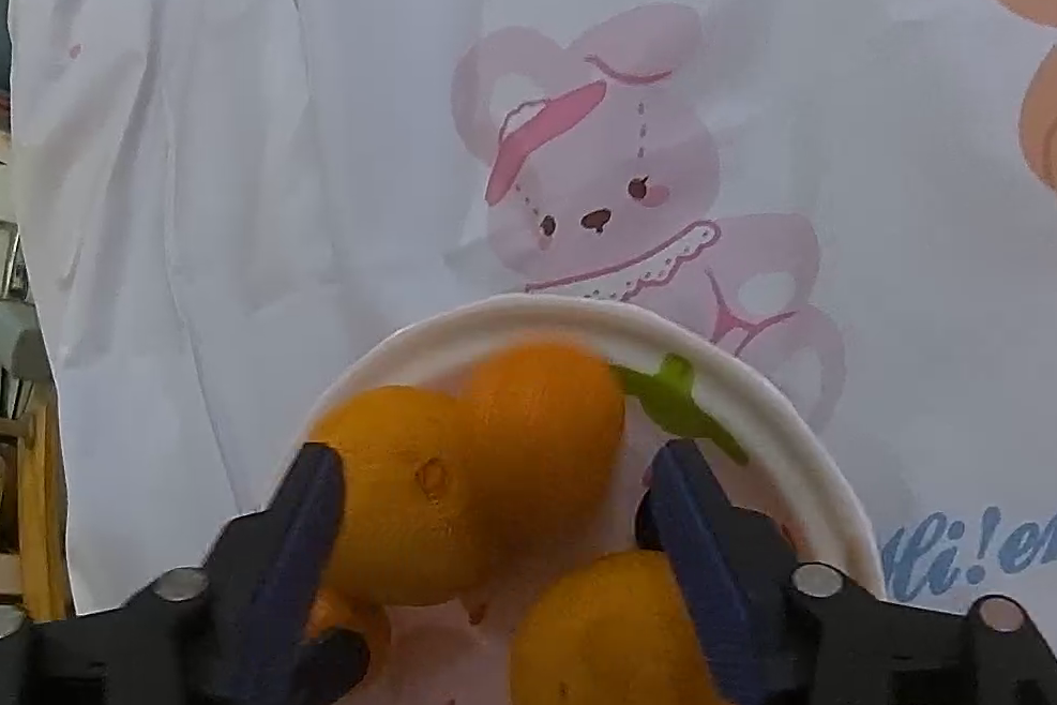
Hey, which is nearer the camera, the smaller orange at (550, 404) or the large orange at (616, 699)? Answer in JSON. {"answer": "large orange"}
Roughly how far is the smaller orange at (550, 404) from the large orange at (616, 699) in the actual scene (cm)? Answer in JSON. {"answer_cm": 6.6}
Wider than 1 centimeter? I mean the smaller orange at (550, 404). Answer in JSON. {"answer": true}
